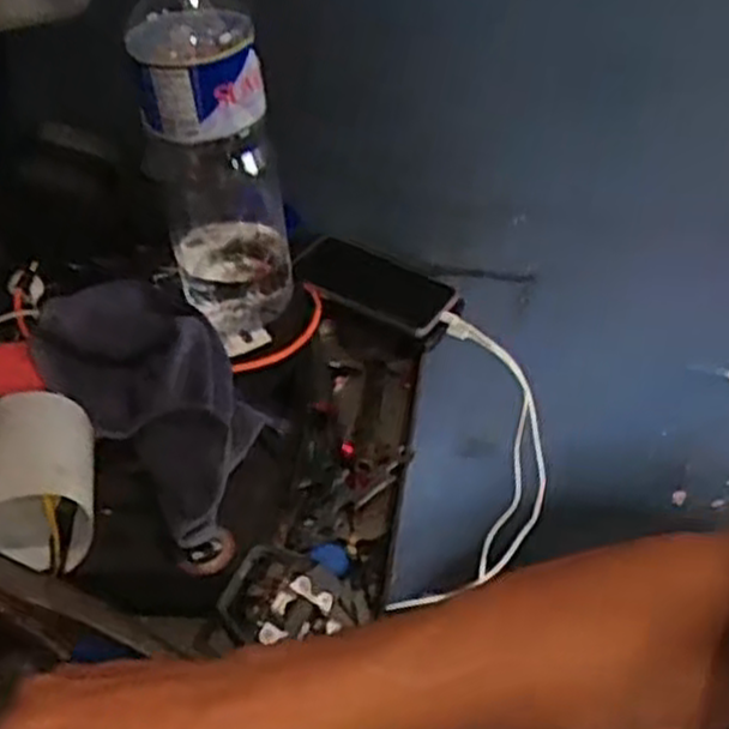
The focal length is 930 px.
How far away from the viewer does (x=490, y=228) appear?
2.950ft

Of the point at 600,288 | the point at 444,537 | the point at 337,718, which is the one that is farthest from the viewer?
the point at 444,537

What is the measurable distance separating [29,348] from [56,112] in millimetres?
191

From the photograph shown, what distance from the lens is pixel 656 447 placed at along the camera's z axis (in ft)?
3.467

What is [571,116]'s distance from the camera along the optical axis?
76.2cm

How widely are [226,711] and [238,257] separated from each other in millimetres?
472

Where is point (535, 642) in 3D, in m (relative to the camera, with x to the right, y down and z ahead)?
(0.070, 0.114, 0.387)

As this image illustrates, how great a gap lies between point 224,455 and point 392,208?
0.400m

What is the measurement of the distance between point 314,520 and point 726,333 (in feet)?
1.639

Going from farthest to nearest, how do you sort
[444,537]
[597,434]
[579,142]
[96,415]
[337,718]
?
[444,537]
[597,434]
[579,142]
[96,415]
[337,718]

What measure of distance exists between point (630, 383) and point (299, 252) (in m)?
0.387

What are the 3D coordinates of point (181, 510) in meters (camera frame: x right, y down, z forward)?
(-0.122, 0.097, 0.625)

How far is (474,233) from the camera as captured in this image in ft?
2.967

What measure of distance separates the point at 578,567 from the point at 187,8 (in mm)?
463

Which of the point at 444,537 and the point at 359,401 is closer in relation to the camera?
the point at 359,401

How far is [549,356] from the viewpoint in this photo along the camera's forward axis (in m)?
1.000

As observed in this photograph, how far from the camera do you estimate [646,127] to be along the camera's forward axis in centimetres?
76.7

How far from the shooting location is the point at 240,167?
69.1cm

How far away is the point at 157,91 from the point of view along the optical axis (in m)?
0.627

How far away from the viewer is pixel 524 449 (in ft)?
2.824

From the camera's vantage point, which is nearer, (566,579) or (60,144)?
(566,579)

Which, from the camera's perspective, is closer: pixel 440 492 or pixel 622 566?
pixel 622 566

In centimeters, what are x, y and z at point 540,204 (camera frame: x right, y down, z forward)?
(16.4, -15.0, 86.8)
